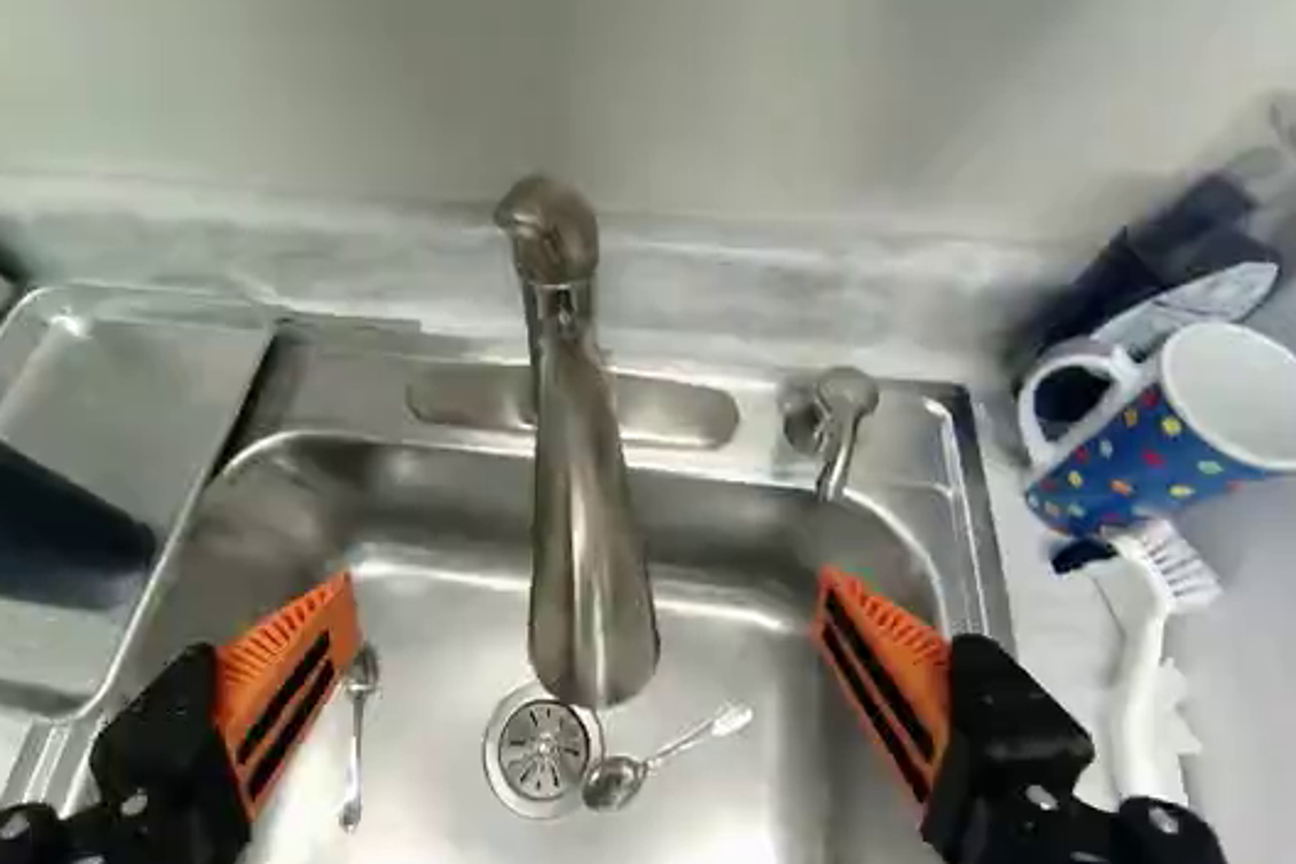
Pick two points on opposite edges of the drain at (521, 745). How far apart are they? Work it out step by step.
Real size ≈ 9.9 cm
Edges: (487, 730), (583, 773)
Apparent size = √((583 - 487)² + (773 - 730)²) = 105 px
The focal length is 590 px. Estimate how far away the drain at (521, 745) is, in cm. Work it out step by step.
Distance from the camera = focal length · real size / apparent size = 590 · 9.9 / 105 = 55.6 cm
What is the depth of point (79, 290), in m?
0.519
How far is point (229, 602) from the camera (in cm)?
46.7
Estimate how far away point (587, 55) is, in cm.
33.2
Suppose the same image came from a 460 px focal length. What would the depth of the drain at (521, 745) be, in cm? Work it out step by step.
Distance from the camera = focal length · real size / apparent size = 460 · 9.9 / 105 = 43.4 cm
